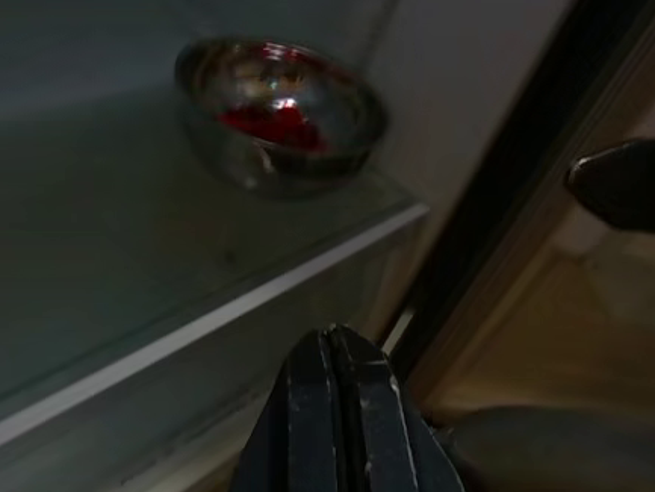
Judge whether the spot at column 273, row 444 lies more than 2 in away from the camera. Yep.
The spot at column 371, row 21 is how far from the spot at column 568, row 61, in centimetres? 16.8
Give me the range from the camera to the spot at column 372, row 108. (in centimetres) 53.7
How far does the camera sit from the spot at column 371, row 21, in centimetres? 54.8
